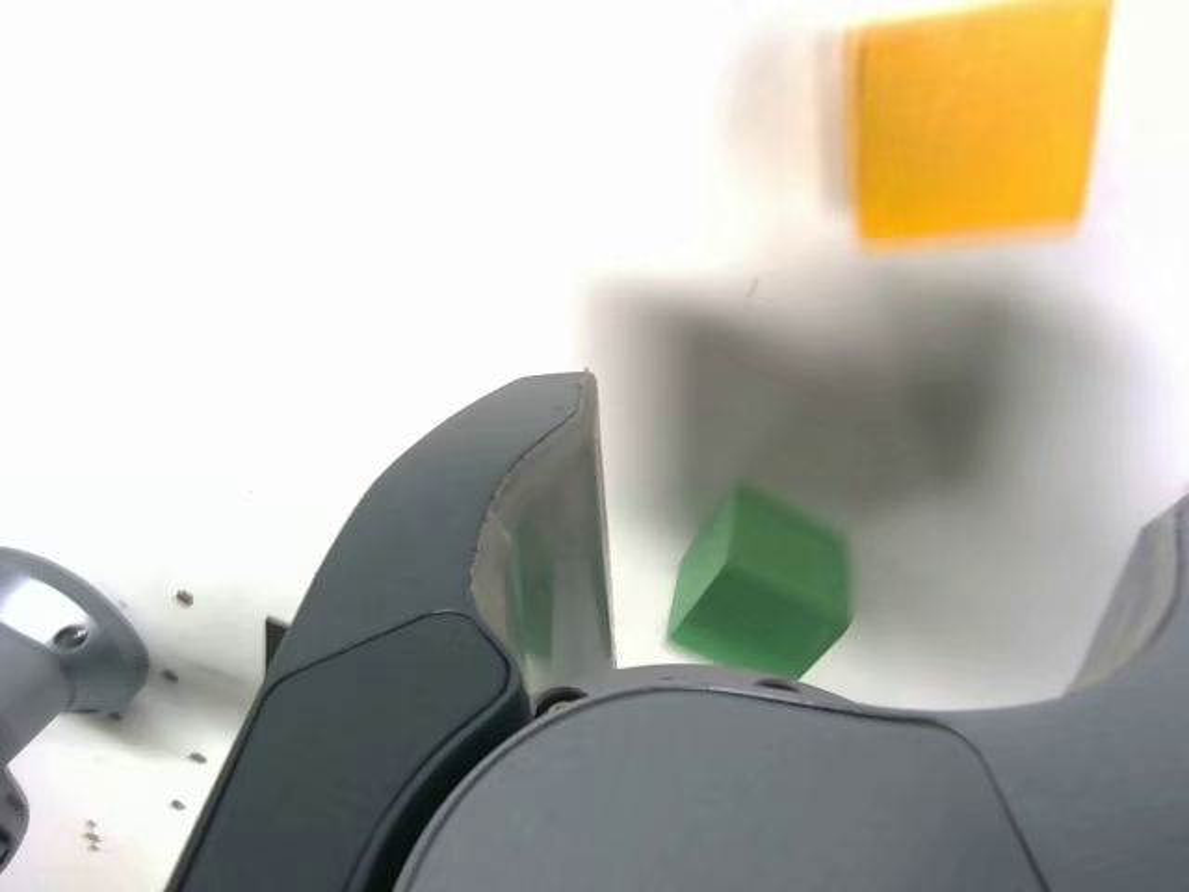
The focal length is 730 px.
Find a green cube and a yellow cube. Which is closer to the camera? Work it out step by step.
Green cube: pixel (762, 582), depth: about 20.2 cm
Yellow cube: pixel (976, 121), depth: about 13.2 cm
Depths: 13.2 < 20.2
Closer to the camera: yellow cube
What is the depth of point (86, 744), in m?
0.428
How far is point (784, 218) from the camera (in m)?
0.186
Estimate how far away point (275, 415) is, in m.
0.261
